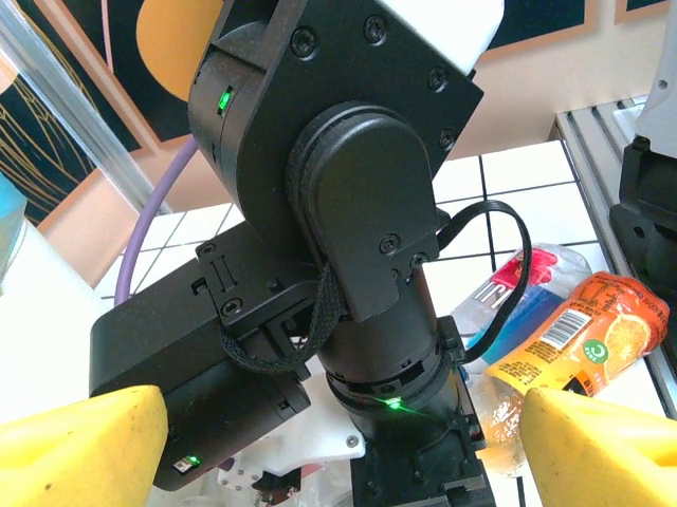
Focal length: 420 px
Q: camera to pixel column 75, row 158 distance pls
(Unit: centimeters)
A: Around 70.8 centimeters.
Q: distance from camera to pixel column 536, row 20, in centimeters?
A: It's about 50.4 centimeters away.
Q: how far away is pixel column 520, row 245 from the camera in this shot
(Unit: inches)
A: 17.1 inches or so.
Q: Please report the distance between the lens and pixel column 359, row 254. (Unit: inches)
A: I'd say 4.4 inches.
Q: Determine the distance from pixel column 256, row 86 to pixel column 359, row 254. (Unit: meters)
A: That's roughly 0.048 meters.
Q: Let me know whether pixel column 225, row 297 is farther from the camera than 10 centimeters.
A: yes
